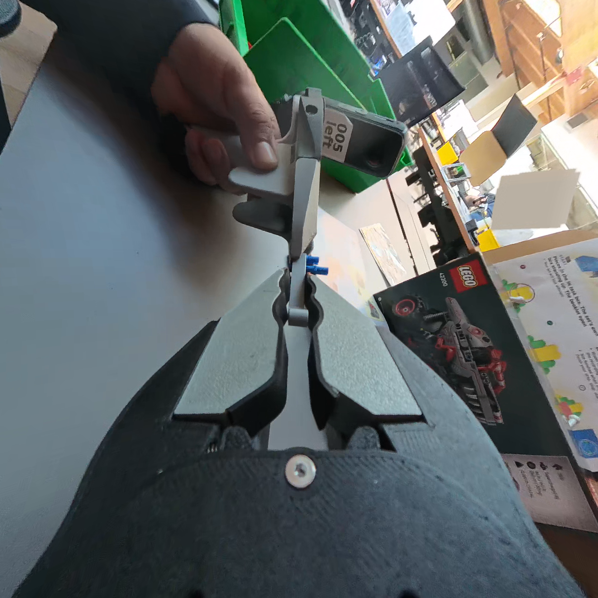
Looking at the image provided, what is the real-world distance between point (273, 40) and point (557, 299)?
474mm

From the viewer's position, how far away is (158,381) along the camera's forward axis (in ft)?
0.24

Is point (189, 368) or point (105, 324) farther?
point (105, 324)

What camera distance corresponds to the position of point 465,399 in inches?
10.72

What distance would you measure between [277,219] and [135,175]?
111mm

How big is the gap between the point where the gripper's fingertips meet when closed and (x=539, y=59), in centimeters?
772.5

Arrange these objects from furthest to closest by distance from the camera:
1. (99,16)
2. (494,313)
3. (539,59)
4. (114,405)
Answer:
(539,59)
(494,313)
(99,16)
(114,405)

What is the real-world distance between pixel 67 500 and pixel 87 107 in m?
0.24

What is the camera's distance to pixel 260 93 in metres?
0.18

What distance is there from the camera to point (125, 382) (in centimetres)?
13.9

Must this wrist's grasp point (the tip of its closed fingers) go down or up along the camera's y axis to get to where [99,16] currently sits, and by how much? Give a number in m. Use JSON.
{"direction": "up", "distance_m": 0.168}

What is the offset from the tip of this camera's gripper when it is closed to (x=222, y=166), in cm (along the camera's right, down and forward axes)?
(-5.7, -8.5, 3.4)

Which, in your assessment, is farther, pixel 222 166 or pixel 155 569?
pixel 222 166

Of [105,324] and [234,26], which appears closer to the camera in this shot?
[105,324]

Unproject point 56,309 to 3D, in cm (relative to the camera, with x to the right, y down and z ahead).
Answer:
(-12.6, 0.6, 13.0)

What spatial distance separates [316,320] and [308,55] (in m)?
0.29

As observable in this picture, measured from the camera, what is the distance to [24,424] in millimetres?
110

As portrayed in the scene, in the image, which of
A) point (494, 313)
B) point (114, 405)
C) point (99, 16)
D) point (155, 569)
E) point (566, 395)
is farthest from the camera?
point (566, 395)

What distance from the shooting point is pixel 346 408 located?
2.63 inches

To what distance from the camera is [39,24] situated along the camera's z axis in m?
0.94

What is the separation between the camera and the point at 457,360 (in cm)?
28.1

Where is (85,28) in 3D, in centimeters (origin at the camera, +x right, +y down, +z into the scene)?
(-14.3, -18.1, 16.8)

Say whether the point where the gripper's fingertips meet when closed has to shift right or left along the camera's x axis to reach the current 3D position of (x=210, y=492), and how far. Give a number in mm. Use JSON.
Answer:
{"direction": "left", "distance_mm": 16}

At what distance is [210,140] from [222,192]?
62 mm

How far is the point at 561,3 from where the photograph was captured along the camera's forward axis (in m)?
3.83

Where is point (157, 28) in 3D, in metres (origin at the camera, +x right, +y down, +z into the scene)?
(-0.092, -0.176, 0.163)
